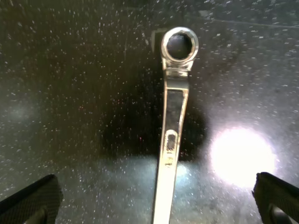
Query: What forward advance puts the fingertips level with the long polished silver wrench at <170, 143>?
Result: Looks like 3.7 cm.
